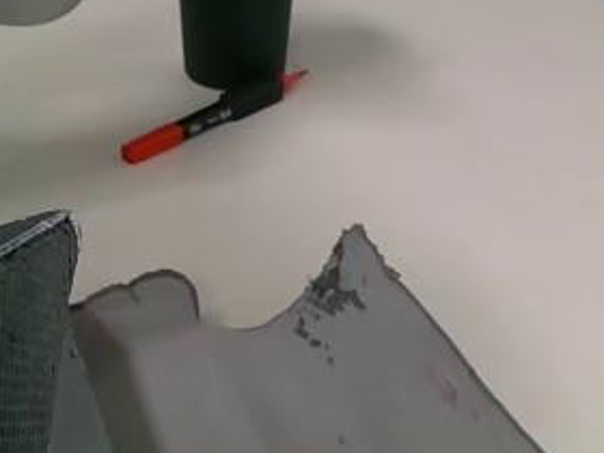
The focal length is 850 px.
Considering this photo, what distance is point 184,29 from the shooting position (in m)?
0.48

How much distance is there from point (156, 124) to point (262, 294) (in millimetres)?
160

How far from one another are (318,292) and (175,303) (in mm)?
49

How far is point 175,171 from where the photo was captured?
1.296ft

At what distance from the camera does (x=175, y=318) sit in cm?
28.5

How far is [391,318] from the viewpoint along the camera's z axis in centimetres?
26.5

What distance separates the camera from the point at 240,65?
1.553 ft

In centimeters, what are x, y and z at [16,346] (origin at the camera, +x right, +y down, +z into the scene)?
(-2.7, 1.1, 8.0)

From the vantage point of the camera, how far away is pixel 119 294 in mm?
271

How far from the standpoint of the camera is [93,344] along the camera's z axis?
0.862ft

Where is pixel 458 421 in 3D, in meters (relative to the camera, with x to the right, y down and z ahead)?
(0.042, 0.052, 0.231)

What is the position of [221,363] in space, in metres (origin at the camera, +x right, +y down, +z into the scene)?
(-0.026, 0.044, 0.274)

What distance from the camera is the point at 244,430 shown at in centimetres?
24.8

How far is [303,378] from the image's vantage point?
0.27m

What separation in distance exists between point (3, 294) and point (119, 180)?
312mm

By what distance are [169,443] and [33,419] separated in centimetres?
16.0
